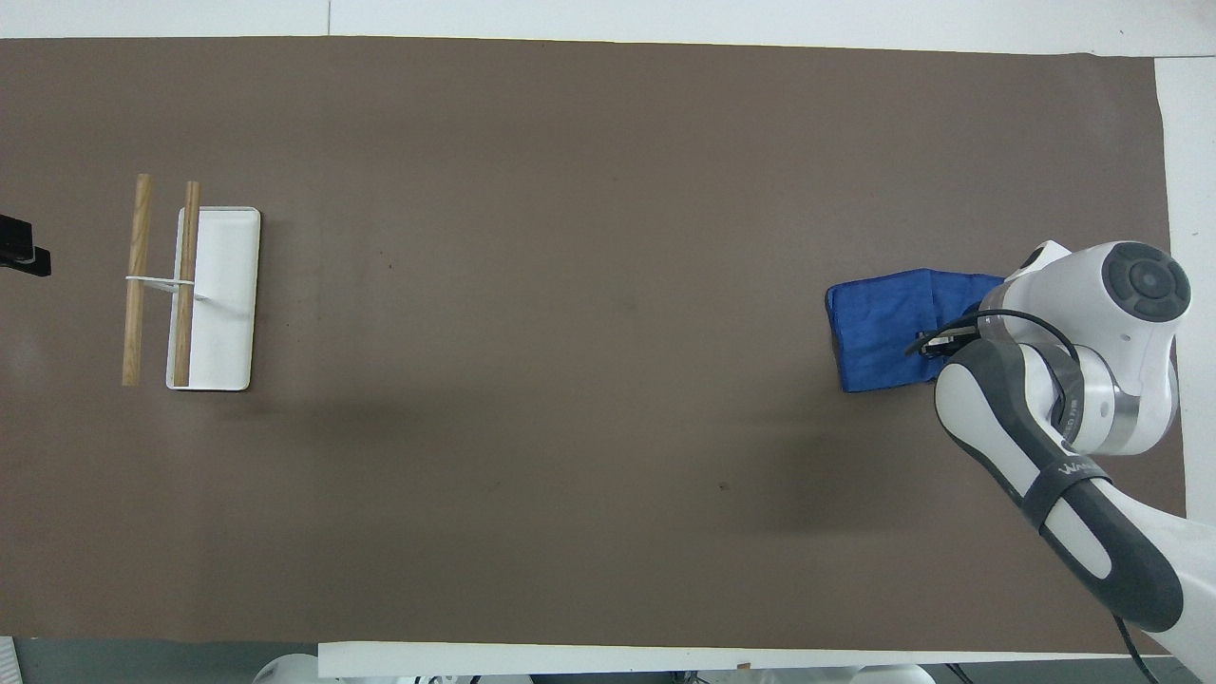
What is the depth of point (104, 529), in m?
0.820
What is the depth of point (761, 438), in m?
0.841
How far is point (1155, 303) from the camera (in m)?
0.498
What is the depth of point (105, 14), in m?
0.897
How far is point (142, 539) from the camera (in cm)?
81.8
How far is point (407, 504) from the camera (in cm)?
83.9
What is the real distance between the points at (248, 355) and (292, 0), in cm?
48.8
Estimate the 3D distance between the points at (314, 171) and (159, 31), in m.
0.296
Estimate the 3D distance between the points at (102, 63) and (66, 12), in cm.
8.8
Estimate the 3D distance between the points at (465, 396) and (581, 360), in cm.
15.9
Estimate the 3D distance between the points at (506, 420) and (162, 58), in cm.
68.1
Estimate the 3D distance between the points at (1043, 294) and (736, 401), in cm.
36.5
